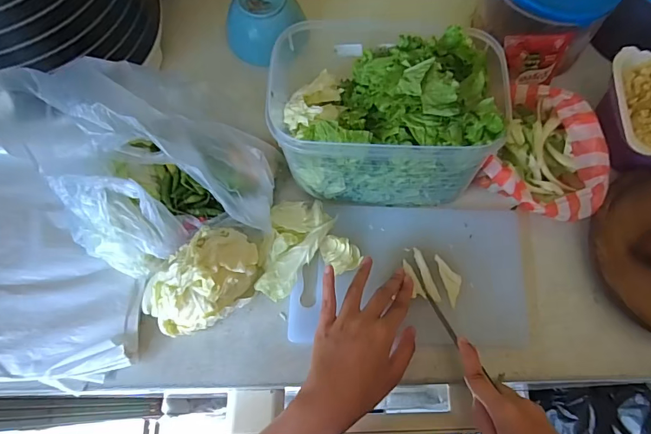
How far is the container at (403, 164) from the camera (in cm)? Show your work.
Opposite edges: (265, 111), (510, 111)
Real size ~ 24.3 cm
Apparent size = 510 - 265 = 245 px
Focal length ~ 430 px
Distance from the camera = focal length * real size / apparent size = 430 * 24.3 / 245 = 42.6 cm
